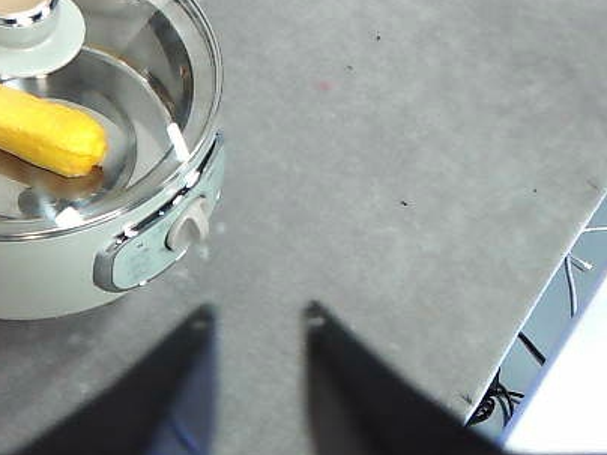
(1) What's the range from the camera to the spot at <155, 152>? Write numbers in words.
Solution: Four hundred ninety-two millimetres
(2) Compute the depth of the spot at <226, 401> in camera coordinates. Write numbers in words.
Solution: Four hundred sixty-nine millimetres
(3) Is the spot at <155, 385> farther from the camera than the spot at <24, 213>, or is it the other way around?
Solution: The spot at <24, 213>
